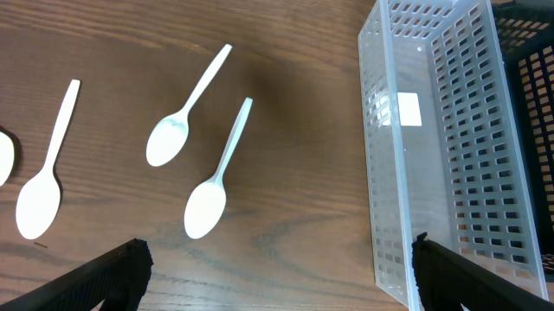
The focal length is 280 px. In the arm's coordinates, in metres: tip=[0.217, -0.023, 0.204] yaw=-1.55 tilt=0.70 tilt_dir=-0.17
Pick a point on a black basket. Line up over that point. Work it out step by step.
Black basket: pixel (524, 21)
Spot straight below the gripper: (245, 232)
Gap right in the picture ≈ 0.327 m
Gap up in the picture ≈ 0.255 m
Picture right, in the arm's axes = (cos(yaw), sin(yaw)) = (cos(-1.55), sin(-1.55)) = (0.021, -1.000)
Picture up, in the arm's axes = (-sin(yaw), cos(yaw)) = (1.000, 0.021)
Move = gap right × picture right + gap up × picture up = 0.327 × (0.021, -1.000) + 0.255 × (1.000, 0.021) = (0.262, -0.322) m
Goal = tip + move = (0.217, -0.023) + (0.262, -0.322) = (0.479, -0.345) m
Distance to move = √(0.262² + (-0.322)²) = 0.415 m
Lined up before moving (within 0.02 m)? 0.415 ≥ 0.02, so no
